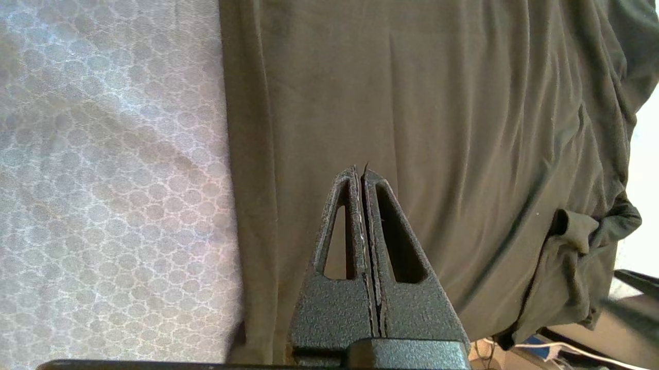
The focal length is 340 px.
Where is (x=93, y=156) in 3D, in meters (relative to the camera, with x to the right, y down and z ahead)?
(-0.092, -0.013, 0.129)

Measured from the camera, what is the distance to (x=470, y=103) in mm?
216

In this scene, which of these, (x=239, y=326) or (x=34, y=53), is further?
(x=239, y=326)

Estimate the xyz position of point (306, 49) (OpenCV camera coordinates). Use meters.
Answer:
(-0.010, -0.066, 0.157)

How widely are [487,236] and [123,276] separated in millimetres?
238

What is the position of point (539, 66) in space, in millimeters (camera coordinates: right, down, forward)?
(156, -92, 244)

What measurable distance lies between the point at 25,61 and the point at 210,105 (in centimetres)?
6.3

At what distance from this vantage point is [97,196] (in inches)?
5.18

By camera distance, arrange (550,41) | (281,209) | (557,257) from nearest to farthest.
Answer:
1. (281,209)
2. (550,41)
3. (557,257)

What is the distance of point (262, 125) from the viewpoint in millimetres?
149

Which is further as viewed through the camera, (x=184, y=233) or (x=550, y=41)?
(x=550, y=41)

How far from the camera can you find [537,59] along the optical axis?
0.242 meters

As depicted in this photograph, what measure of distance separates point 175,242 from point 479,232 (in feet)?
0.676

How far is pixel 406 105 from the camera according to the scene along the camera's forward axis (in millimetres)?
193

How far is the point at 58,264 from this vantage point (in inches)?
5.19

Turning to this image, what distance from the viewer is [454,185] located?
0.723 ft

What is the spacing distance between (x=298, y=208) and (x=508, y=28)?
0.188 metres

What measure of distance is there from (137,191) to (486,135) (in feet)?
0.695

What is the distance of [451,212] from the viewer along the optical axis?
0.729 feet

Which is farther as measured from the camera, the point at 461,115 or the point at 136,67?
the point at 461,115

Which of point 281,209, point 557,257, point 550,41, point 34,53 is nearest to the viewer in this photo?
point 34,53

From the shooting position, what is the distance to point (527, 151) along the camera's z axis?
0.259 metres

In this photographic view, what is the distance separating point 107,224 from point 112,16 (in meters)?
0.080
